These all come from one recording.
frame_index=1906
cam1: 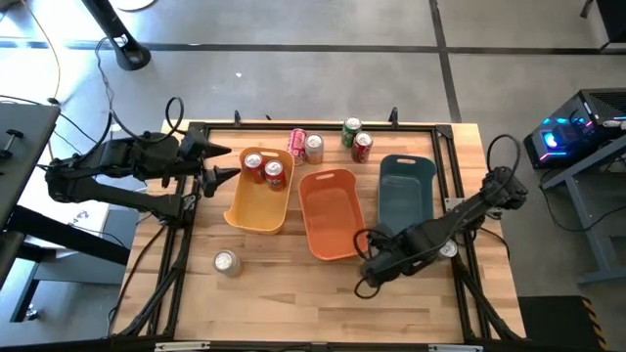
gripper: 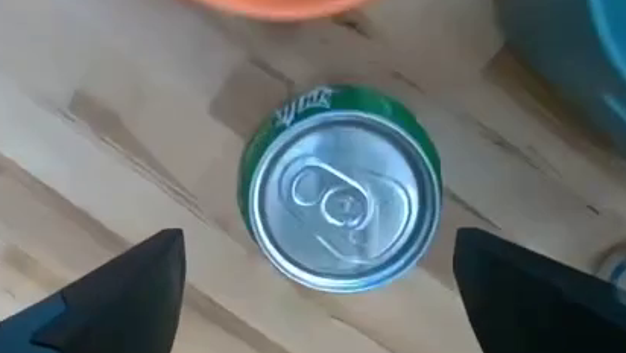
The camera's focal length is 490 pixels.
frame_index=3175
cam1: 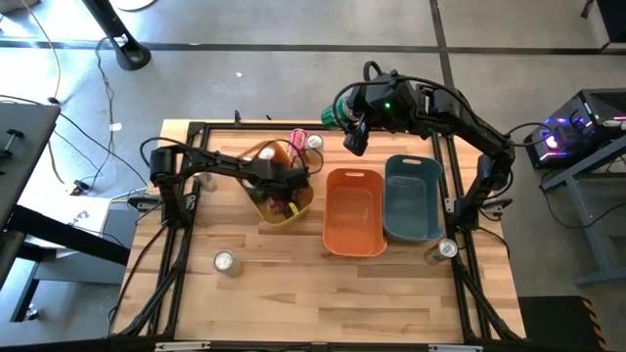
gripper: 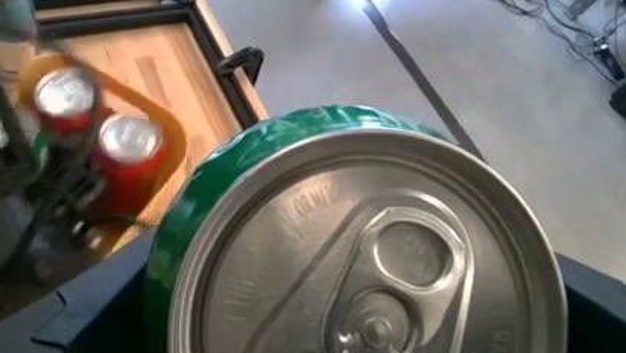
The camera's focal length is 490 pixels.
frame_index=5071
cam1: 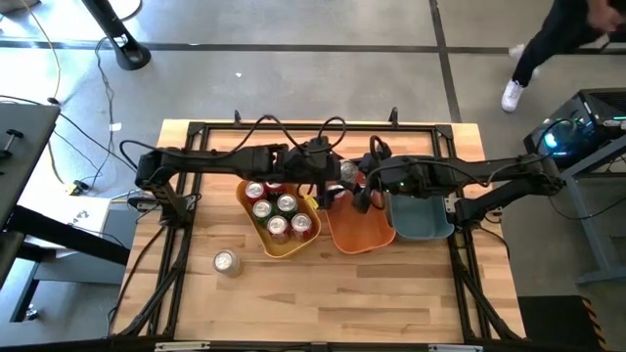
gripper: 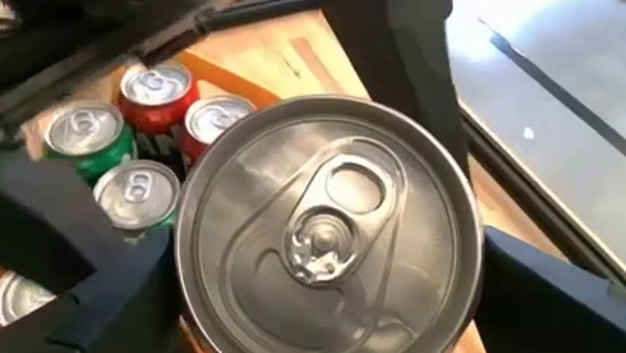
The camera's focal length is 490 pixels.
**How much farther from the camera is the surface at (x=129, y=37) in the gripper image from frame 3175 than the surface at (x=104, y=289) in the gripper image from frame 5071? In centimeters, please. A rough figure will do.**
58 centimetres

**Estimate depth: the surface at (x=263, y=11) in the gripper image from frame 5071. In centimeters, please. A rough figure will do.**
65 centimetres

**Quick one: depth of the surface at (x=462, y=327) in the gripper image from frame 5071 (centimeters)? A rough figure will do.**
9 centimetres

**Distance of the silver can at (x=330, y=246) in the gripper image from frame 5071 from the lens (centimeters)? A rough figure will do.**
9 centimetres

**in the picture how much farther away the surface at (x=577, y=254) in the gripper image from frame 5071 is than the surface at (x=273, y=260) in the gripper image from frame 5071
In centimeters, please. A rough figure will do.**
36 centimetres

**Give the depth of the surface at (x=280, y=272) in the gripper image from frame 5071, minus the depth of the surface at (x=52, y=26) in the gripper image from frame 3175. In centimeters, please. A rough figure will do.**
-51 centimetres

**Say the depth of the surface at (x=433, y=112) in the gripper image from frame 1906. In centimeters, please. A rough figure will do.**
26 centimetres

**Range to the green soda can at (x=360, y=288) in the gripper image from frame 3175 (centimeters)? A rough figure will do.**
7 centimetres

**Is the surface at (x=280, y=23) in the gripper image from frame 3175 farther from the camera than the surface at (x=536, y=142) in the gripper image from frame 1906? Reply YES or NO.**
YES

